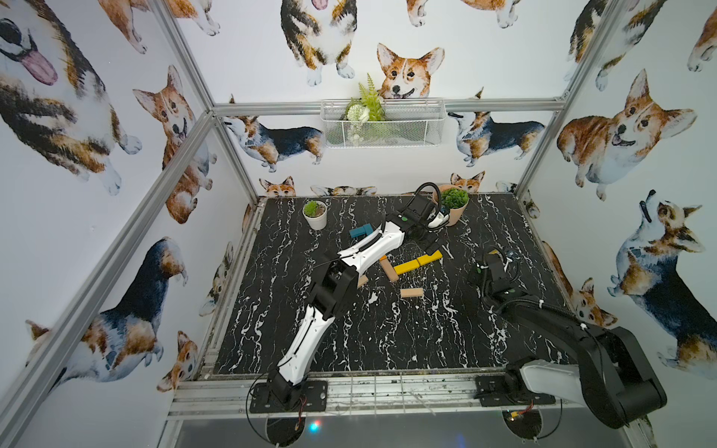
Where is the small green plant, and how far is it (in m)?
(310, 207), 1.053 m
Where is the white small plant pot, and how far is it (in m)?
(315, 213), 1.067 m
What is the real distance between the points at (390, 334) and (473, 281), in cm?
30.1
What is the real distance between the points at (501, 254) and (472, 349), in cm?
30.5
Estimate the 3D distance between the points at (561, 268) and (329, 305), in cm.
89.2
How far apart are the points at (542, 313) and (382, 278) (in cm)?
52.7
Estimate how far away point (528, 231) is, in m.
1.118
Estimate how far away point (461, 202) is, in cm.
104.8
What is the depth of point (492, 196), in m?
1.247
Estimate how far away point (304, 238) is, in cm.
110.4
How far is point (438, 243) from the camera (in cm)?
87.1
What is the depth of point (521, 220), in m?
1.157
